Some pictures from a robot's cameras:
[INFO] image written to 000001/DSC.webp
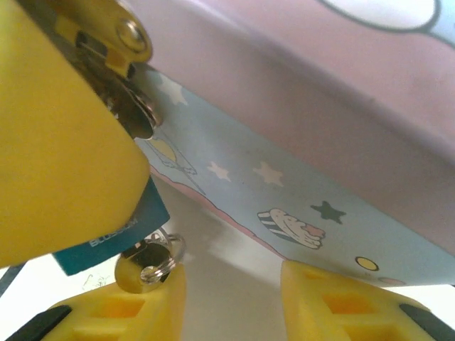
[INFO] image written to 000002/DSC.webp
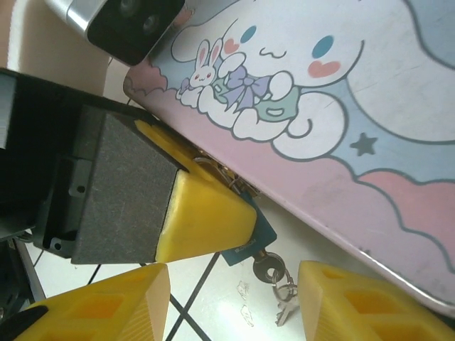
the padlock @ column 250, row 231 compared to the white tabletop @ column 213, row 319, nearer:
The padlock
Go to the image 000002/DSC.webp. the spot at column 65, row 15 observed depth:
10 cm
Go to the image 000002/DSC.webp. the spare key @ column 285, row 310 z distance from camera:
14 cm
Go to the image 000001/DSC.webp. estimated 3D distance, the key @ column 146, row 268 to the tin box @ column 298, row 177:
4 cm
